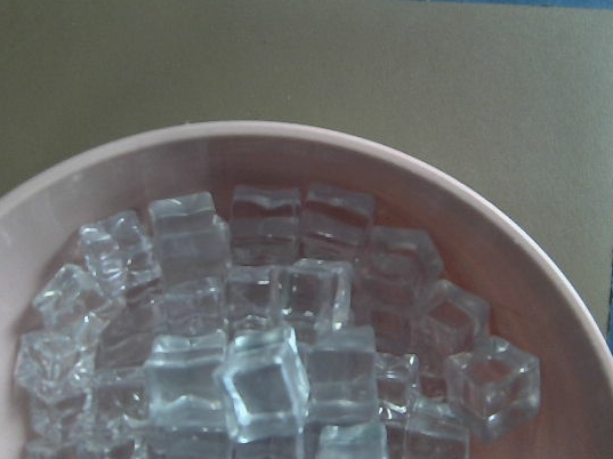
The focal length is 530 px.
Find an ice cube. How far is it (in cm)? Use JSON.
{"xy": [336, 218], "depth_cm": 17.7}
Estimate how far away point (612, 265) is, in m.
0.233
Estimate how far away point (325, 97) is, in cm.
22.5
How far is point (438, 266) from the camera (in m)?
0.178
